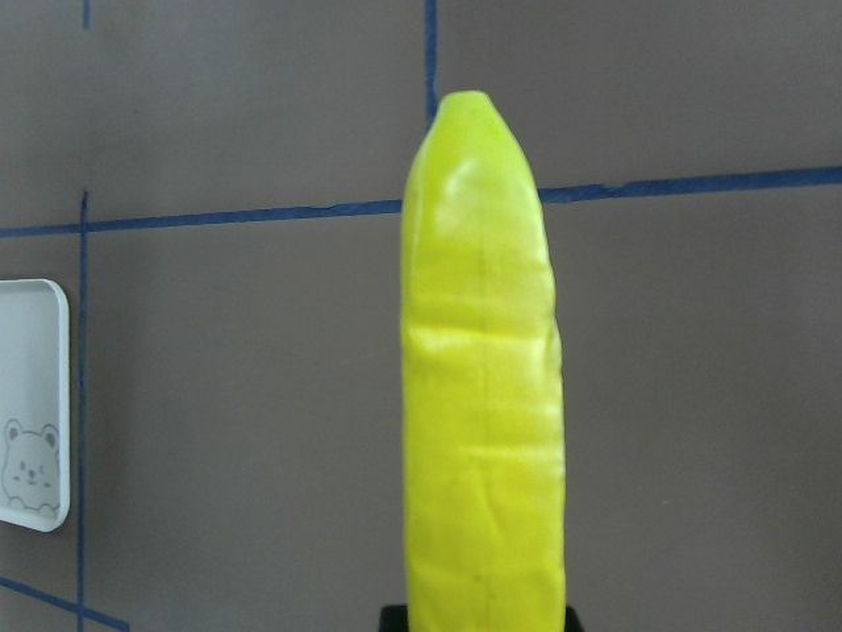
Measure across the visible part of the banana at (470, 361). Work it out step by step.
Real size ~ 3.1 cm
Endpoints: (403, 362), (561, 360)
Size in pixels = sqrt((561 - 403)**2 + (362 - 360)**2) = 158 px
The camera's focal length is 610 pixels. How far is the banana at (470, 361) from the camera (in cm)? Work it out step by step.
Distance = focal length * real size / size in pixels = 610 * 3.1 / 158 = 12.0 cm
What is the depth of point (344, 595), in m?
0.483
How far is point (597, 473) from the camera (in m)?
0.396
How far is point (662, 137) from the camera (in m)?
0.381
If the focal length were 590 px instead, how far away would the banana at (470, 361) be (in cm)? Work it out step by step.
Distance = focal length * real size / size in pixels = 590 * 3.1 / 158 = 11.6 cm
